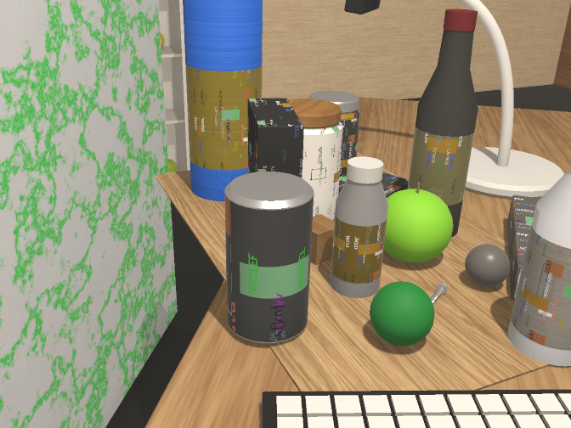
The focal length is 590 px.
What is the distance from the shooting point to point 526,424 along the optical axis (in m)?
0.369

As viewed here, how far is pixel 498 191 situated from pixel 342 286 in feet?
1.054

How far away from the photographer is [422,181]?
61.2 centimetres

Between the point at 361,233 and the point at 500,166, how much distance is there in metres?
0.388

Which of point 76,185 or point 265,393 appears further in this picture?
point 76,185

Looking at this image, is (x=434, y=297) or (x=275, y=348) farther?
(x=434, y=297)

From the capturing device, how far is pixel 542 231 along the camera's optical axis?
1.381ft

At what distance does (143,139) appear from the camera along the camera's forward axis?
3.992 ft

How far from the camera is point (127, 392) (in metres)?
1.266

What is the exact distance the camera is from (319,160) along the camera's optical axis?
0.609m

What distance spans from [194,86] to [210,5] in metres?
0.091

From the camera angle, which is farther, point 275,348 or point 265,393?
point 275,348

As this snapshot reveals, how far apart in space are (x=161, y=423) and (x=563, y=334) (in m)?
0.294

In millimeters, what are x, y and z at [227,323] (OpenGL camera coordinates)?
(-48, -90, -488)

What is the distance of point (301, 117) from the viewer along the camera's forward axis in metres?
0.592

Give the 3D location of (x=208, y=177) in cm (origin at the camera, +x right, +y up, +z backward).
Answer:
(-9.1, 4.3, -69.9)

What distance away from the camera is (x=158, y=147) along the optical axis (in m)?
1.303
